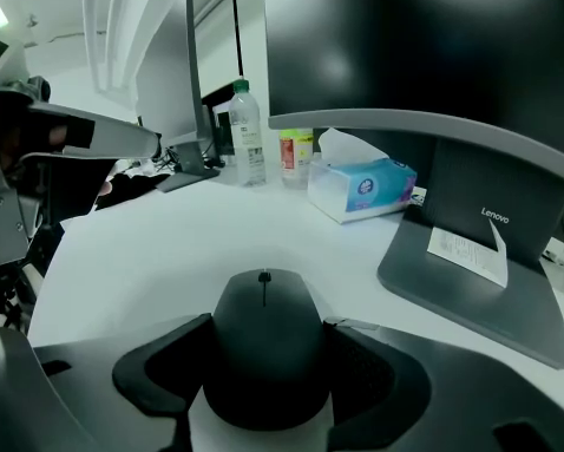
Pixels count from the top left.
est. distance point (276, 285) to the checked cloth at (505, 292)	not visible
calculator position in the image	not in frame
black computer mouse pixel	(264, 352)
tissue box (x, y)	(362, 187)
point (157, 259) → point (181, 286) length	64 millimetres
